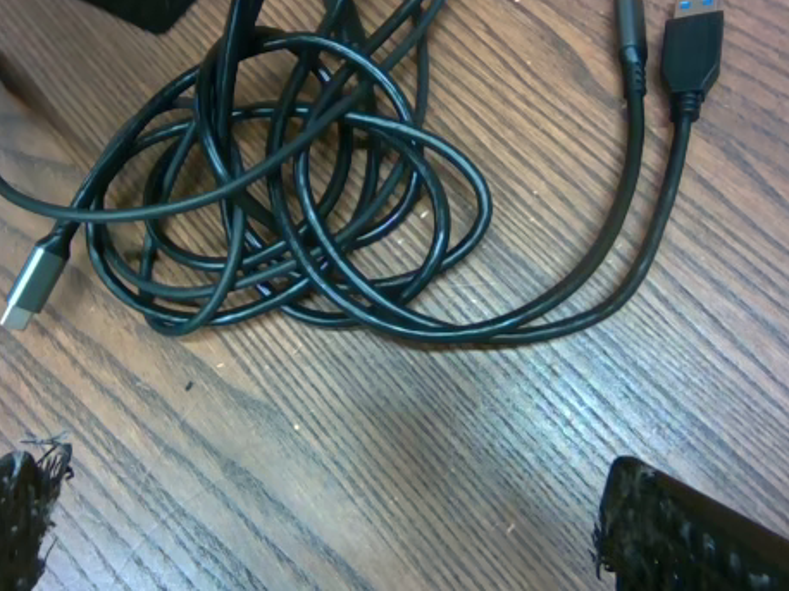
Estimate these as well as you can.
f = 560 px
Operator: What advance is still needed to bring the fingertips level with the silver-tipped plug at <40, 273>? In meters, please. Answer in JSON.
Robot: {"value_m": 0.097}
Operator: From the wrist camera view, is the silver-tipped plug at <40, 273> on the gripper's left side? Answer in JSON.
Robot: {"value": true}
